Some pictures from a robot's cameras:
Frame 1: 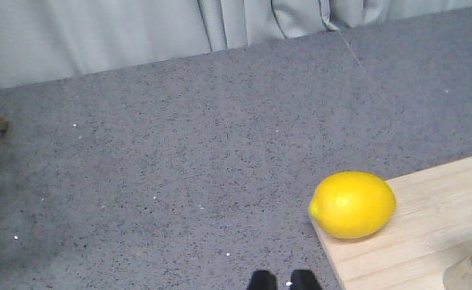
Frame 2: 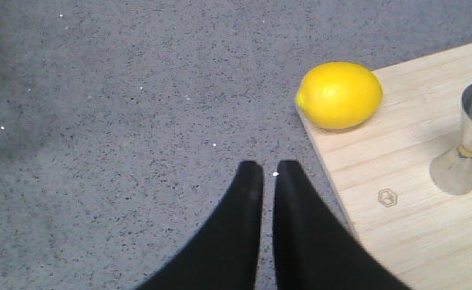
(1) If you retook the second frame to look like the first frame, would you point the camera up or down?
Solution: Up
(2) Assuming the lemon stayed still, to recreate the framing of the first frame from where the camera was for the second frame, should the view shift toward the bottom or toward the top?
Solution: Toward the top
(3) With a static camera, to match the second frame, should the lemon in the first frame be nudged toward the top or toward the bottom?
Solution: Toward the top
